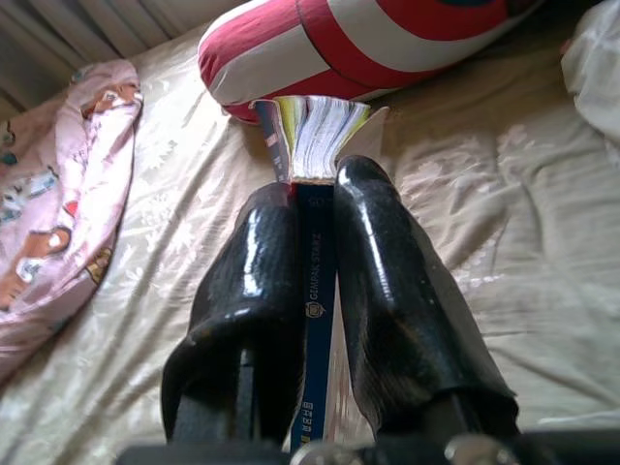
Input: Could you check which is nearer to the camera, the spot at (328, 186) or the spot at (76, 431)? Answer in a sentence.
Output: The spot at (328, 186) and the spot at (76, 431) differ in depth, and the closer of them is the spot at (328, 186).
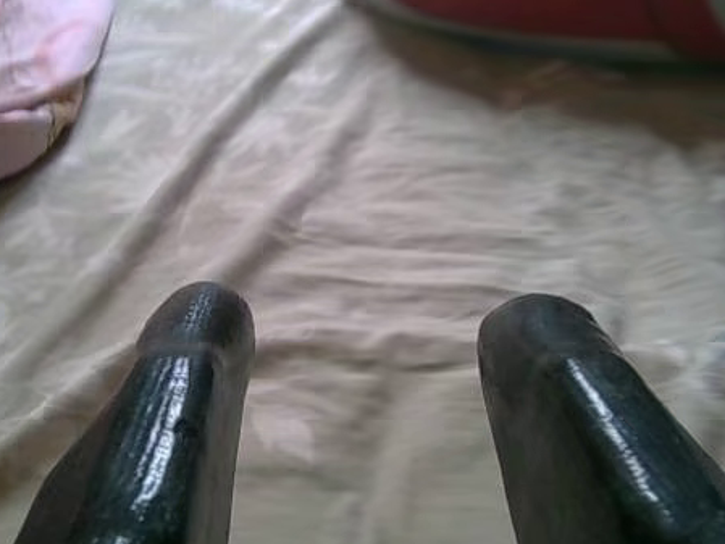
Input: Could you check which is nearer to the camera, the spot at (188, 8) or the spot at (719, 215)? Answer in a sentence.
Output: The spot at (188, 8) and the spot at (719, 215) differ in depth, and the closer of them is the spot at (719, 215).
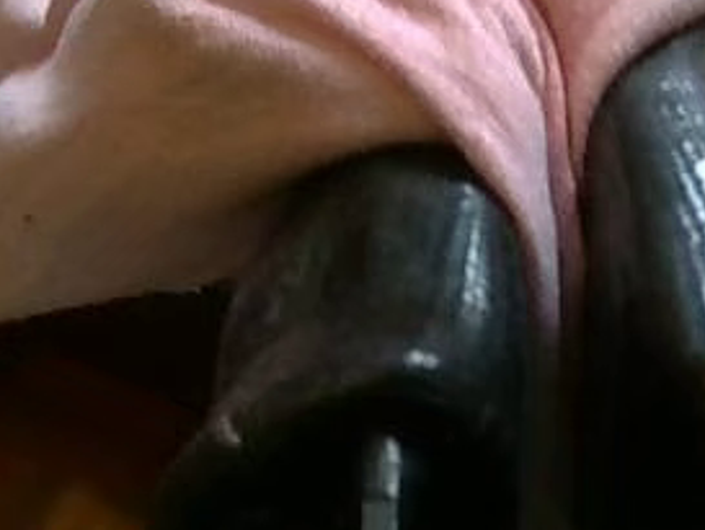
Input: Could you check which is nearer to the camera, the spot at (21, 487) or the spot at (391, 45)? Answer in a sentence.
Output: The spot at (21, 487) and the spot at (391, 45) differ in depth, and the closer of them is the spot at (391, 45).
